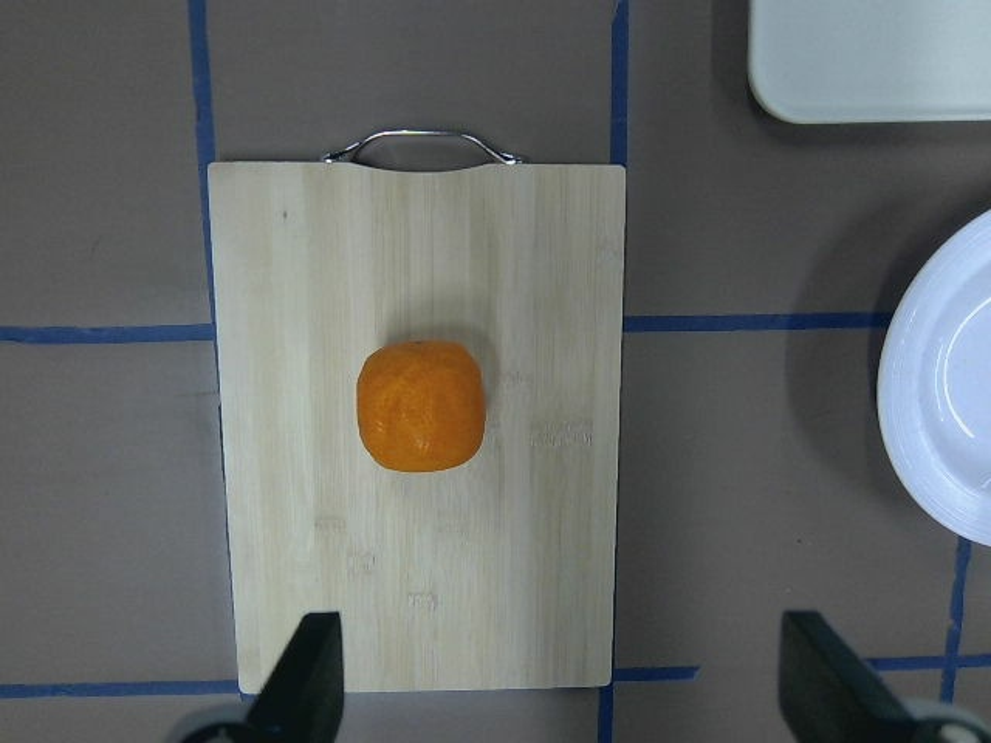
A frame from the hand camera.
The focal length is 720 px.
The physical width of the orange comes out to 0.067 m.
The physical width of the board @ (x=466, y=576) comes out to 0.241 m.
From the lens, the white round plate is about 0.441 m away.
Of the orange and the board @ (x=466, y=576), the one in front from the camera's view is the orange.
